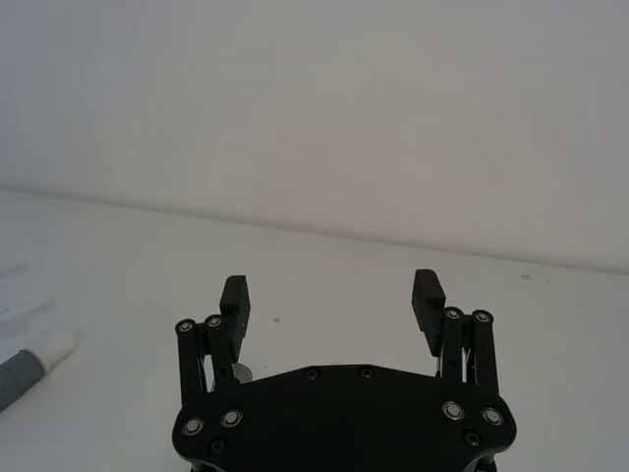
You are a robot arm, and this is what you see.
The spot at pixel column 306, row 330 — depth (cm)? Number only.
31.6
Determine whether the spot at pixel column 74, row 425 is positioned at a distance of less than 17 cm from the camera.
No
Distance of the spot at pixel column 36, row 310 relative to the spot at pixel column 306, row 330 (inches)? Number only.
9.2
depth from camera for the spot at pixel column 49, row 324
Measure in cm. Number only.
31.8
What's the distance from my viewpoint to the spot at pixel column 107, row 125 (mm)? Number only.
460
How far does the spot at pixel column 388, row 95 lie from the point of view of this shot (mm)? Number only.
352
